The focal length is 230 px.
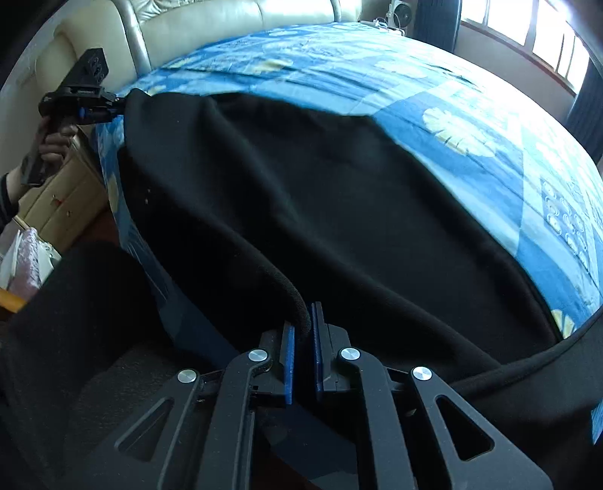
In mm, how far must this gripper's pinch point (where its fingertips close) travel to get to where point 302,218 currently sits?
62

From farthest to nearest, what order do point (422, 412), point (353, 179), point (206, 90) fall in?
point (206, 90)
point (353, 179)
point (422, 412)

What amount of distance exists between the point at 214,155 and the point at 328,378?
0.193 m

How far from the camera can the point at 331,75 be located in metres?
0.330

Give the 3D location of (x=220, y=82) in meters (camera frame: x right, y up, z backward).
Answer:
(-0.171, 0.344, -0.350)

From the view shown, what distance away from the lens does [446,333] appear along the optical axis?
0.106 meters

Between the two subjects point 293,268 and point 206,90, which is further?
point 206,90

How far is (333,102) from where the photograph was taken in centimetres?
26.6

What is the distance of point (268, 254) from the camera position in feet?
0.452

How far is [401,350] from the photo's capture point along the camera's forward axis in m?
0.110

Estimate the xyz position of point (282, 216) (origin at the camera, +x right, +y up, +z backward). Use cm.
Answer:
(-1.5, 2.3, -14.4)

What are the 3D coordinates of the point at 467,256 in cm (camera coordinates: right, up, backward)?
(11.8, -0.3, -13.8)

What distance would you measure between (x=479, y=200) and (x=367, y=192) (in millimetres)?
131

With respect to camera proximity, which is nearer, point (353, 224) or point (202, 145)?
point (353, 224)

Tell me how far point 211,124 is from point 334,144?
0.130m

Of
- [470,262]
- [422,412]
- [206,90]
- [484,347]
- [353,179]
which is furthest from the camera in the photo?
[206,90]

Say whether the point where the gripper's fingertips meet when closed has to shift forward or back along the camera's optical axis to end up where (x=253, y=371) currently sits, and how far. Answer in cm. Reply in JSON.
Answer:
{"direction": "back", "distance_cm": 6.1}

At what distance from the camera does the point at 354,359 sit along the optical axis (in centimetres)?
7.0

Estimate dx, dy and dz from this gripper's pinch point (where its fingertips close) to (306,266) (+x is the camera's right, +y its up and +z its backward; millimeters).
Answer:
(-1, 29, 0)

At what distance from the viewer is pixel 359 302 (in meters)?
0.119

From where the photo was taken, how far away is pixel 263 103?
217 millimetres

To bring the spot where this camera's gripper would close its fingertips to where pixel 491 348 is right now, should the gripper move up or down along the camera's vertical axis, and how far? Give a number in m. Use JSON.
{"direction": "down", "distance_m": 0.025}

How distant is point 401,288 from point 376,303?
23mm

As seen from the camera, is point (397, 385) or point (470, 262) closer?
point (397, 385)

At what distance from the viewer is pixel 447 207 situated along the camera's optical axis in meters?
0.154

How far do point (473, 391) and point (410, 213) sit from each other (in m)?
0.127

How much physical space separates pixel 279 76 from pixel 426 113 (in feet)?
0.880
